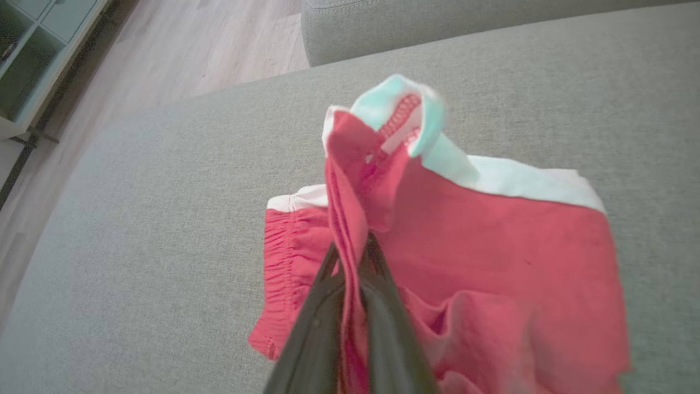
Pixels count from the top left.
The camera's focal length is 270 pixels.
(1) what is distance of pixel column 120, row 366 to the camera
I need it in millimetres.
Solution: 230 mm
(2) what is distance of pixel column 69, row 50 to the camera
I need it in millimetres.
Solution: 1450 mm
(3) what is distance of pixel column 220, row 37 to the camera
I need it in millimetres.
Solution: 1180 mm
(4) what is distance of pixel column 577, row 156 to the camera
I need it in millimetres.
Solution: 148 mm
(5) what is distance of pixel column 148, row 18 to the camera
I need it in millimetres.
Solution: 1666 mm
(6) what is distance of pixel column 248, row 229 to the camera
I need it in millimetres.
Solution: 217 mm
